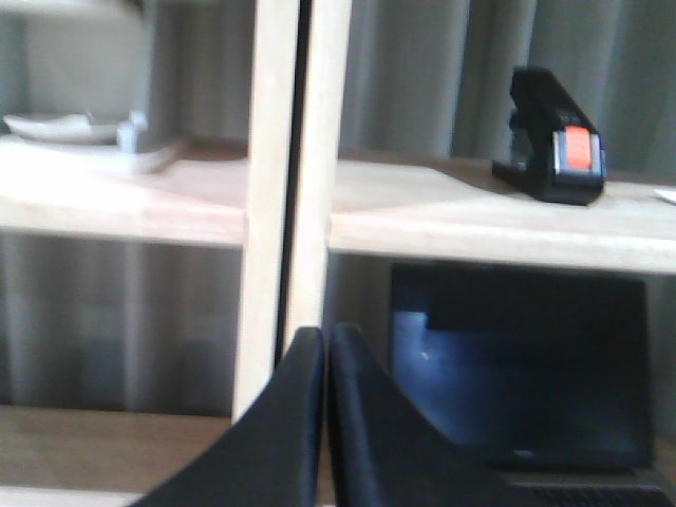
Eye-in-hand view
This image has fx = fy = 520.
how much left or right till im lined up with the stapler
Right: 15.9 cm

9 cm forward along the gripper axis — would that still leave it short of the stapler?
Yep

